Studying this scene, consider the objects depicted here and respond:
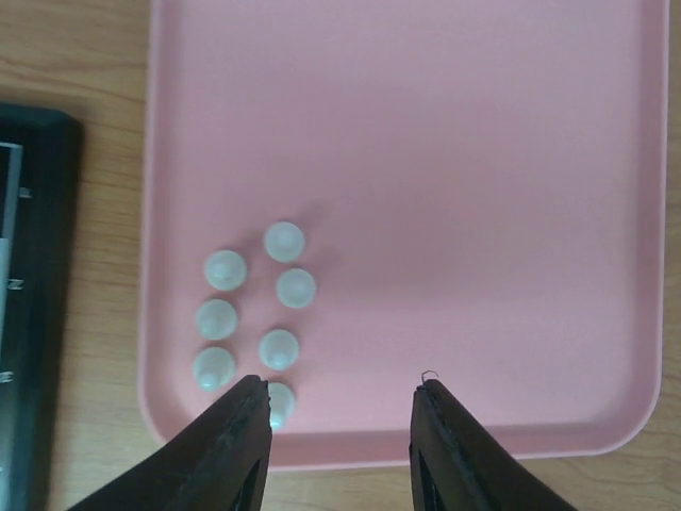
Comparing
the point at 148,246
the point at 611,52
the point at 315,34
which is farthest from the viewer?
the point at 611,52

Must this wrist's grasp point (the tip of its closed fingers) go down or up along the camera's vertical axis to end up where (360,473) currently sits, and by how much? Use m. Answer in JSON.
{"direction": "down", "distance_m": 0.058}

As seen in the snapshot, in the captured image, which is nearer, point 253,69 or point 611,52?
point 253,69

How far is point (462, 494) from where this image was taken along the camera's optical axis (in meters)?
0.058

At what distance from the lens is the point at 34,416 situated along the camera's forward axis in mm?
145

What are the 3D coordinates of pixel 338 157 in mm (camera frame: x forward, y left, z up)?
(174, 1, 41)

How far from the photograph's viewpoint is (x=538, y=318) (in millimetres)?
187

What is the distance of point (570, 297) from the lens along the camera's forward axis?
0.623ft

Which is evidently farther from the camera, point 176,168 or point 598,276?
point 598,276

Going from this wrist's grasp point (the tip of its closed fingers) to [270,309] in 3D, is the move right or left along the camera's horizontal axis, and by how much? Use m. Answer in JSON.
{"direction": "left", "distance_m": 0.029}

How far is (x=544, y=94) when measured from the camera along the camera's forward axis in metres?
0.189

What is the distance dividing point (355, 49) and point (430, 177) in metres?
0.063

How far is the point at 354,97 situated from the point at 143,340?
4.98 inches

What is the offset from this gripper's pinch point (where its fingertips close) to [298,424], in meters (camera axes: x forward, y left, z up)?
(0.074, 0.018, -0.035)

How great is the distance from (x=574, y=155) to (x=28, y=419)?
24.4 cm

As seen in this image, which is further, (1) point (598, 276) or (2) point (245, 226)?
(1) point (598, 276)

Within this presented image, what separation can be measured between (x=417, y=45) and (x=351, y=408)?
0.158 m

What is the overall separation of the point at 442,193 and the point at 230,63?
103 mm

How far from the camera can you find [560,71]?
19.1 cm

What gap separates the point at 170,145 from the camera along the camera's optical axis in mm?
162

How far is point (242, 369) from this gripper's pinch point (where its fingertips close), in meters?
0.082

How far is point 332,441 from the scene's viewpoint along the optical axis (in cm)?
17.0

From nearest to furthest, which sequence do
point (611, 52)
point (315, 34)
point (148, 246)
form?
point (148, 246), point (315, 34), point (611, 52)

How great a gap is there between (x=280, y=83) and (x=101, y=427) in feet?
0.503

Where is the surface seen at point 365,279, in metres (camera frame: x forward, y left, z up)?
(0.175, -0.010, -0.010)

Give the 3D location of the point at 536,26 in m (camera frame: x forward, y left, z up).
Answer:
(0.189, -0.090, 0.105)

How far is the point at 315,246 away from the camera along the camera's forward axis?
0.172 metres
